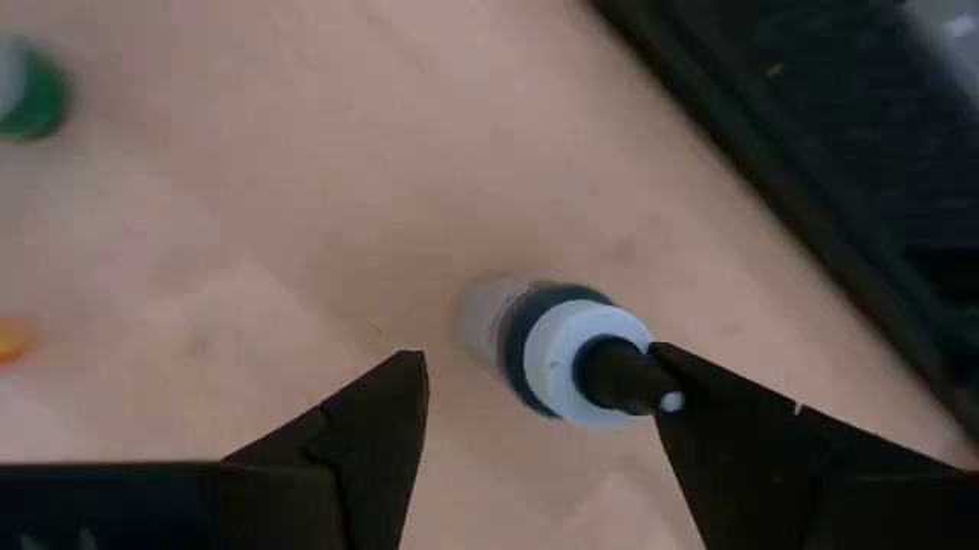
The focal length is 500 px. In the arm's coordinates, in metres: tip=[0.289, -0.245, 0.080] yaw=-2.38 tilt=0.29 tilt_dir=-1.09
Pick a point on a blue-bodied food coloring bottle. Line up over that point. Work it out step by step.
Blue-bodied food coloring bottle: pixel (560, 347)
Where the gripper would land: (539, 360)
Error right in the image ≈ 0.003 m
Error up in the image ≈ 0.005 m
Image right, in the arm's axes = (cos(yaw), sin(yaw)) = (cos(-2.38), sin(-2.38)) = (-0.724, -0.690)
Image up, in the arm's axes = (-sin(yaw), cos(yaw)) = (0.690, -0.724)
Move = error right × image right + error up × image up = 0.003 × (-0.724, -0.690) + 0.005 × (0.690, -0.724) = (0.001, -0.006) m
Target = tip + move = (0.289, -0.245) + (0.001, -0.006) = (0.290, -0.251) m
Length of the move = √(0.001² + (-0.006)²) = 0.006 m
Lined up already (within 0.02 m)? 0.006 < 0.02, so yes
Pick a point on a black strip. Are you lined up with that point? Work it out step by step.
Black strip: pixel (813, 153)
Where the gripper would land: (539, 360)
Error right in the image ≈ 0.112 m
Error up in the image ≈ 0.059 m
Image right, in the arm's axes = (cos(yaw), sin(yaw)) = (cos(-2.38), sin(-2.38)) = (-0.724, -0.690)
Image up, in the arm's axes = (-sin(yaw), cos(yaw)) = (0.690, -0.724)
Move = error right × image right + error up × image up = 0.112 × (-0.724, -0.690) + 0.059 × (0.690, -0.724) = (-0.040, -0.120) m
Target = tip + move = (0.289, -0.245) + (-0.040, -0.120) = (0.249, -0.365) m
Length of the move = √((-0.040)² + (-0.120)²) = 0.126 m
Lined up (within 0.02 m)? 0.126 ≥ 0.02, so no
